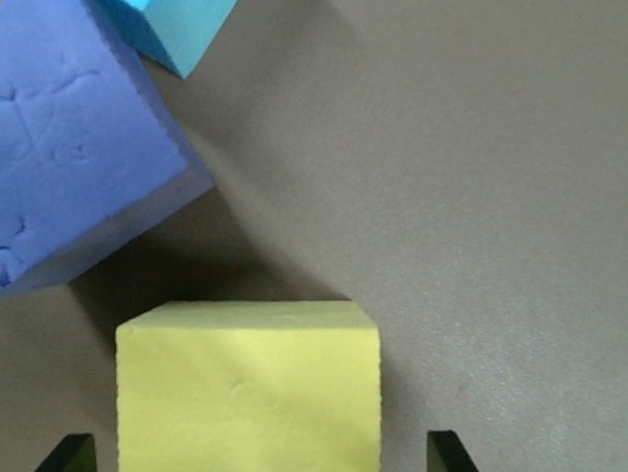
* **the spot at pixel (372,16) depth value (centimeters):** 19.4
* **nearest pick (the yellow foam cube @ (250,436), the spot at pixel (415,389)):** yellow foam cube @ (250,436)
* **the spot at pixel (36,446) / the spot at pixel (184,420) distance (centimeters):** 9.7
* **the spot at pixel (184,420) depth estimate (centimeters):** 12.2
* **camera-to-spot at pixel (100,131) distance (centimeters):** 13.3
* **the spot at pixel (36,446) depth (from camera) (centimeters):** 18.7
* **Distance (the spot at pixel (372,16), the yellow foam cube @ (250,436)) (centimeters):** 14.4
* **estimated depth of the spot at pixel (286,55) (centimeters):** 19.3
